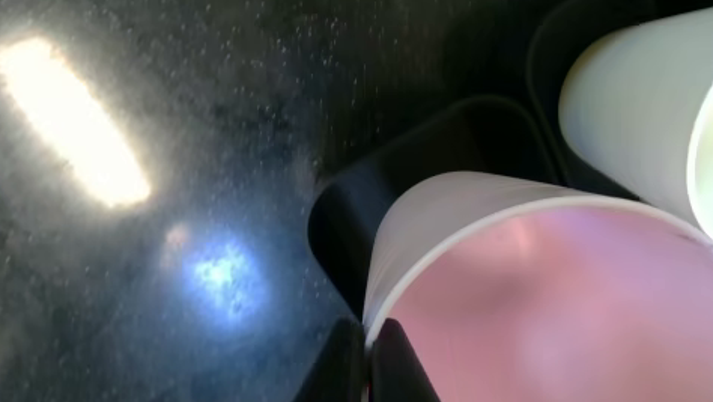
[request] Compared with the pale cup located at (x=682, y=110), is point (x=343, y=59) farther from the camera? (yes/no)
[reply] yes
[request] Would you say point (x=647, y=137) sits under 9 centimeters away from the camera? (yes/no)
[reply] no
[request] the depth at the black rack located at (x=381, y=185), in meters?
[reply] around 0.212 meters
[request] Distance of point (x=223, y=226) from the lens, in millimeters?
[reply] around 204 millimeters
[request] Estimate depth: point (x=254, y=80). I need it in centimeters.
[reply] around 19.1 centimeters
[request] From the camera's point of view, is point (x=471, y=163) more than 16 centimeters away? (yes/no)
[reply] yes
